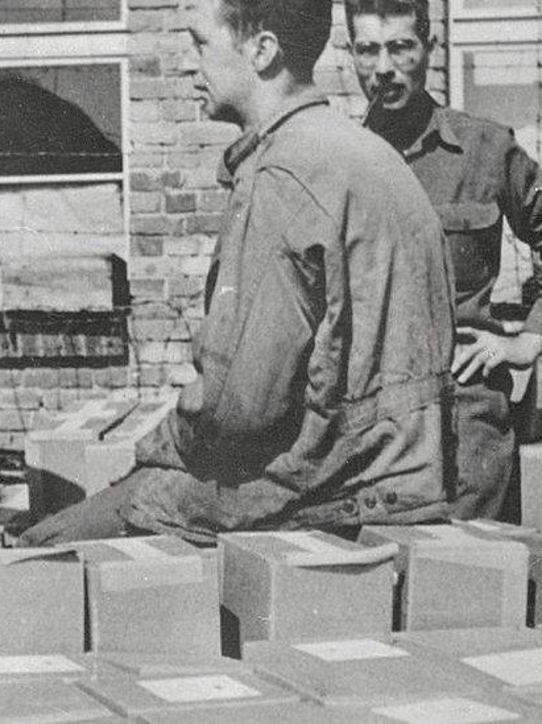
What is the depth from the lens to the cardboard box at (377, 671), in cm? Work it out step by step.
Edge pixels: (243, 650), (482, 690)
True size across the line of sight ≈ 40.0 cm
Apparent size = sqrt((482 - 243)^2 + (690 - 650)^2) = 242 px
Focal length ≈ 1440 px
Distance = focal length * true size / apparent size = 1440 * 40.0 / 242 = 238.0 cm
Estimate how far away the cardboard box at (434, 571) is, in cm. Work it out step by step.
Edge pixels: (362, 530), (525, 625)
True size across the line of sight ≈ 37.7 cm
Apparent size = sqrt((525 - 362)^2 + (625 - 530)^2) = 189 px
Distance = focal length * true size / apparent size = 1440 * 37.7 / 189 = 287.2 cm
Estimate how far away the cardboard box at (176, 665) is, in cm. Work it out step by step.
Edge pixels: (97, 664), (246, 667)
True size across the line of sight ≈ 25.6 cm
Apparent size = sqrt((246 - 97)^2 + (667 - 664)^2) = 149 px
Distance = focal length * true size / apparent size = 1440 * 25.6 / 149 = 247.4 cm
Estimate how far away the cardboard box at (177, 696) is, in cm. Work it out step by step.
Edge pixels: (98, 699), (286, 688)
True size across the line of sight ≈ 29.3 cm
Apparent size = sqrt((286 - 98)^2 + (699 - 688)^2) = 188 px
Distance = focal length * true size / apparent size = 1440 * 29.3 / 188 = 224.4 cm
